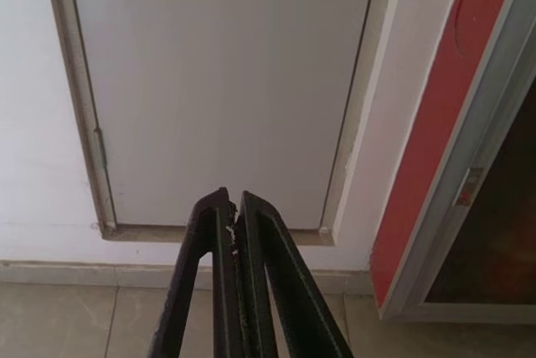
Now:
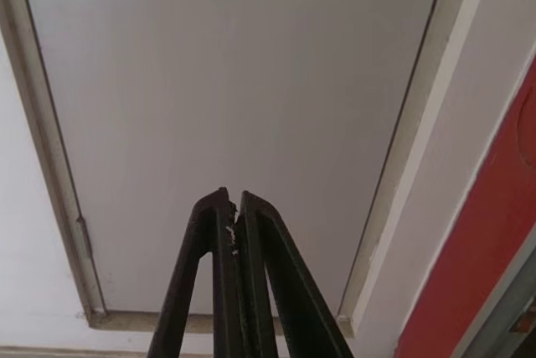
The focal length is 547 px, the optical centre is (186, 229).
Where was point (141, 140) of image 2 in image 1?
[150, 52]
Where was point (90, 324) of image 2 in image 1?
[103, 235]
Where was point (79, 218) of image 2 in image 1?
[96, 129]
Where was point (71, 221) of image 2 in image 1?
[89, 132]
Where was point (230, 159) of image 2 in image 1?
[224, 70]
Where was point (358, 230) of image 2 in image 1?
[334, 139]
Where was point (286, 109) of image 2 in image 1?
[270, 22]
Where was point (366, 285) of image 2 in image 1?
[342, 192]
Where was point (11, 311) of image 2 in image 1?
[34, 223]
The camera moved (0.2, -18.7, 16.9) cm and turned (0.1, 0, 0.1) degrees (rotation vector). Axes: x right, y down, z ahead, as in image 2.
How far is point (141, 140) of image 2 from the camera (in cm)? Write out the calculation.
In image 1: (150, 52)
Lens distortion: small
Without the rotation = (150, 52) rotated by (-0.1, 0, -0.1) degrees = (150, 53)
Parallax in y = 53 - 140 = -87 px
Pixels from centre = 53 - 229 = -176 px
Depth = (focal length * move down - pixels from centre * move ahead) / parallax = (547 * (-18.7) - (-176) * 16.9) / (-87) = (-10228.9 - (-2974.4)) / (-87) = -7254.5 / (-87) = 83.4 cm
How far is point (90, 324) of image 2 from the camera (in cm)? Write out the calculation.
In image 1: (103, 235)
Lens distortion: small
Without the rotation = (103, 235) rotated by (-0.1, 0, -0.1) degrees = (103, 236)
Parallax in y = 236 - 324 = -88 px
Pixels from centre = 236 - 229 = 7 px
Depth = (focal length * move down - pixels from centre * move ahead) / parallax = (547 * (-18.7) - 7 * 16.9) / (-88) = (-10228.9 - 118.3) / (-88) = -10347.2 / (-88) = 117.6 cm
